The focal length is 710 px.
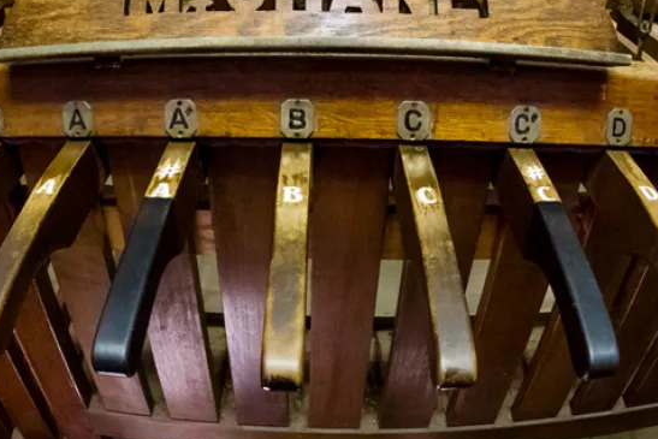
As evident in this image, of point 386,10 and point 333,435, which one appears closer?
point 386,10

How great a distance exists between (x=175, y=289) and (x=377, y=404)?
58 cm

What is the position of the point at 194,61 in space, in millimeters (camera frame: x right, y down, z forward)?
(-170, -199, 885)

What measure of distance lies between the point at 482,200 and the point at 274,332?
45 centimetres

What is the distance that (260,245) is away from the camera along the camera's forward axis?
109 cm

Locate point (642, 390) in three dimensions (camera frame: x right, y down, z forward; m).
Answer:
(0.61, 0.33, 1.44)

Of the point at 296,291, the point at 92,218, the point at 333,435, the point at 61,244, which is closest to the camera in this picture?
the point at 296,291

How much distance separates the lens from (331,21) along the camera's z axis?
845 millimetres

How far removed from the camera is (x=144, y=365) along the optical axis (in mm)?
1531

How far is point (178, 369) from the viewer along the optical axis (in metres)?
1.29

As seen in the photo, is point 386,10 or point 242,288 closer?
point 386,10

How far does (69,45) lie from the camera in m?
0.85

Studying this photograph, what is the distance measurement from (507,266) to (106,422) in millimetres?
834

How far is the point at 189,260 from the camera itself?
1.12 m

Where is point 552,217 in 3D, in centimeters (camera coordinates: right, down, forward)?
(25, 0, 81)

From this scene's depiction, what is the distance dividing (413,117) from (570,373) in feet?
2.19

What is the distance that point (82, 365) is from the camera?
4.58 ft

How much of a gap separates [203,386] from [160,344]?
0.13 m

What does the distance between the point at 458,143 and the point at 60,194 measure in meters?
0.50

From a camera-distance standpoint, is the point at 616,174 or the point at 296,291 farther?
the point at 616,174

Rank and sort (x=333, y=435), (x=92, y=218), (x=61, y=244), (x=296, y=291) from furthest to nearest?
1. (x=333, y=435)
2. (x=92, y=218)
3. (x=61, y=244)
4. (x=296, y=291)

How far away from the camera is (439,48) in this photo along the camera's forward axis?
825 mm

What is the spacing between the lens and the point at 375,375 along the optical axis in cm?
164
